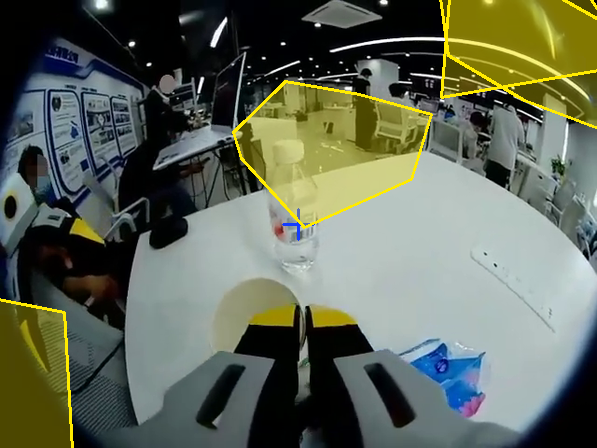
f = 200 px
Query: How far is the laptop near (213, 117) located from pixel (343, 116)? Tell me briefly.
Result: Somewhere around 431.1cm.
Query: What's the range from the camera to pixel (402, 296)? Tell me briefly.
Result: That's 22.8cm.
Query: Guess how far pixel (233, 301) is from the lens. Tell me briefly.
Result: About 12.7cm.
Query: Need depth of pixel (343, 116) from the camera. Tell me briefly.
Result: About 419.8cm from the camera.
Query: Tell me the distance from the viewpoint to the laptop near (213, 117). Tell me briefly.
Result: 67.4cm, roughly.
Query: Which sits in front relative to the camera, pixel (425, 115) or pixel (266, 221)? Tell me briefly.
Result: Closer: pixel (266, 221)
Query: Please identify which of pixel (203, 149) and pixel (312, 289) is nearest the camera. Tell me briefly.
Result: It's pixel (312, 289).
